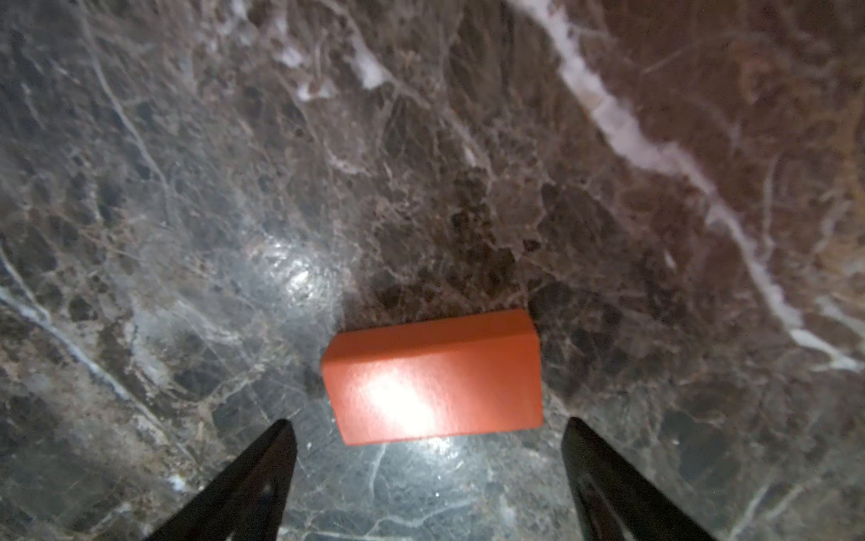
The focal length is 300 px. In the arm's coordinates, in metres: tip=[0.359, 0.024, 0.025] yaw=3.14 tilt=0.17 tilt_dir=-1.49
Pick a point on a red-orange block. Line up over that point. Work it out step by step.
Red-orange block: pixel (433, 374)
Where the gripper would land: (425, 434)
Gap right in the image ≈ 0.003 m
Gap up in the image ≈ 0.024 m
Image right, in the arm's axes = (cos(yaw), sin(yaw)) = (cos(3.14), sin(3.14)) = (-1.000, 0.002)
Image up, in the arm's axes = (-sin(yaw), cos(yaw)) = (-0.002, -1.000)
Move = gap right * image right + gap up * image up = 0.003 * (-1.000, 0.002) + 0.024 * (-0.002, -1.000) = (-0.003, -0.024) m
Target = tip + move = (0.359, 0.024) + (-0.003, -0.024) = (0.356, 0.000) m
Length of the move = sqrt((-0.003)^2 + (-0.024)^2) = 0.024 m
Lined up before moving (within 0.02 m)? 0.024 >= 0.02, so no
